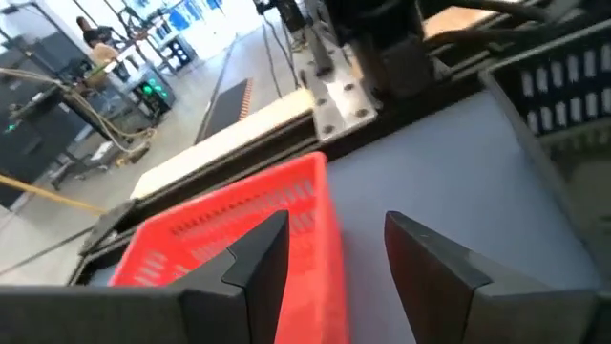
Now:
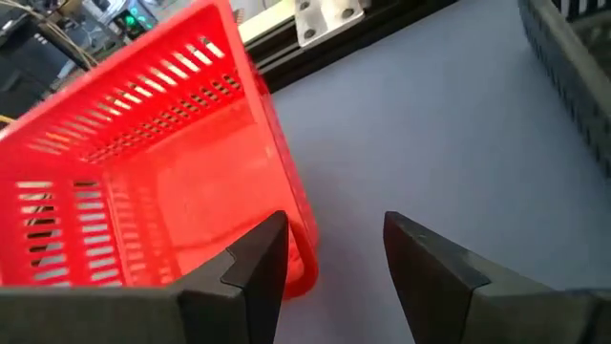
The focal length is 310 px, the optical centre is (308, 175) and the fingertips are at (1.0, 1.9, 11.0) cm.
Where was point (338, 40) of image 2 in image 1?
[354, 135]
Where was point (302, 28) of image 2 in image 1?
[320, 123]
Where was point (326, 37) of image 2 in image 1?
[344, 134]
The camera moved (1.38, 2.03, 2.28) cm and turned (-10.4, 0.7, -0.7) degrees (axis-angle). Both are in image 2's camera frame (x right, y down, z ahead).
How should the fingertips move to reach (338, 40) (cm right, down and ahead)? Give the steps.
Match in image 1: (354, 135)
Lens distortion: small
With the camera's turn undone = (354, 135) rotated by (10.4, -0.7, 0.7) degrees = (353, 76)
Shift in y = 76 - 40 = 36 px
Pixels from centre = 76 - 175 = -99 px
Depth = (focal length * move down - pixels from centre * move ahead) / shift = (310 * 2.03 - (-99) * 2.28) / 36 = (629.3 - (-225.72)) / 36 = 855.02 / 36 = 23.8 cm
Right of the camera = (x - centre x) * depth / focal length = (338 - 308) * 23.8 / 310 = 2.3 cm
Down from the camera = (y - centre y) * depth / focal length = (40 - 175) * 23.8 / 310 = -10.4 cm
Offset = (right, down, depth) - fingertips = (2.3, -10.4, 23.8) - (1.0, 1.9, 11.0) = (1.3, -12.3, 12.8) cm
Is that point where the fingertips would close? no
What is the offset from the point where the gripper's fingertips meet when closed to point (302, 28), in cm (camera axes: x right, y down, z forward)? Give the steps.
Match in image 1: (320, 123)
Lens distortion: small
With the camera's turn undone = (320, 123) rotated by (10.4, -0.7, 0.7) degrees = (318, 63)
Shift in y = 63 - 28 = 35 px
Pixels from centre = 63 - 175 = -112 px
Depth = (focal length * move down - pixels from centre * move ahead) / shift = (310 * 2.03 - (-112) * 2.28) / 35 = (629.3 - (-255.36)) / 35 = 884.66 / 35 = 25.3 cm
Right of the camera = (x - centre x) * depth / focal length = (302 - 308) * 25.3 / 310 = -0.5 cm
Down from the camera = (y - centre y) * depth / focal length = (28 - 175) * 25.3 / 310 = -12.0 cm
Offset = (right, down, depth) - fingertips = (-0.5, -12.0, 25.3) - (1.0, 1.9, 11.0) = (-1.5, -13.9, 14.3) cm
Is that point where the fingertips would close? no
